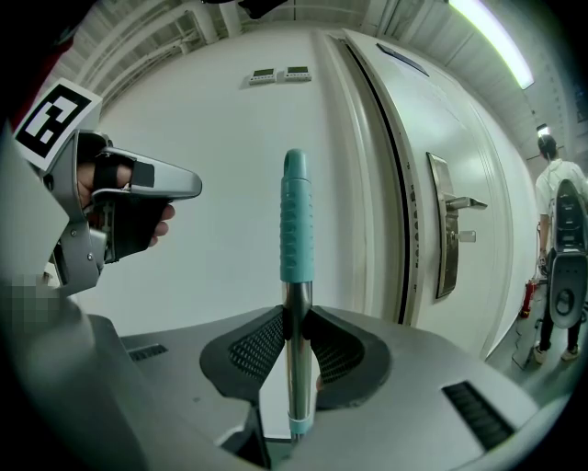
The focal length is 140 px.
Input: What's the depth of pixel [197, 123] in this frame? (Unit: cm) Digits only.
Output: 29.2
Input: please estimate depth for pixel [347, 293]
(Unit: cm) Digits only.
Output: 28.2
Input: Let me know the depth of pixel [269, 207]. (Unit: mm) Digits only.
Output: 287
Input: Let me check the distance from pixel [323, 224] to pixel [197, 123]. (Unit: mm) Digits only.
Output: 469
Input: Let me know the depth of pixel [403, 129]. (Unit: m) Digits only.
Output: 0.230
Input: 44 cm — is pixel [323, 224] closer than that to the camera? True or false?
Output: True.
